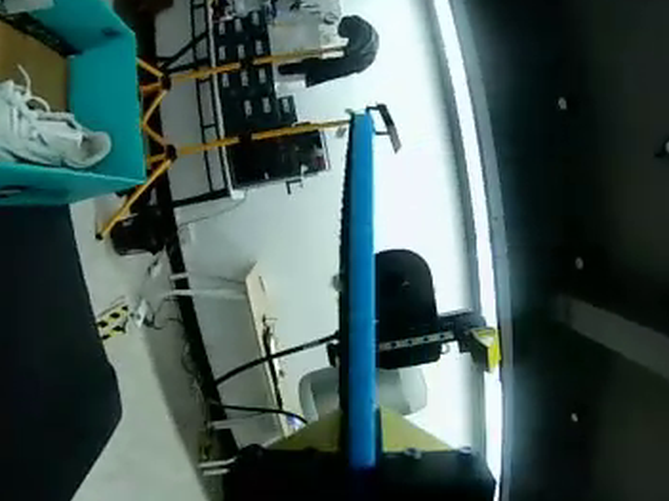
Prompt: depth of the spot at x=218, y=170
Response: Around 3.00 meters.

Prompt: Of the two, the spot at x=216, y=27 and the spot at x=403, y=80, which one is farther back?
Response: The spot at x=403, y=80 is further away.

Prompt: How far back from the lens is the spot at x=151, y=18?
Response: It's roughly 2.82 meters from the lens.

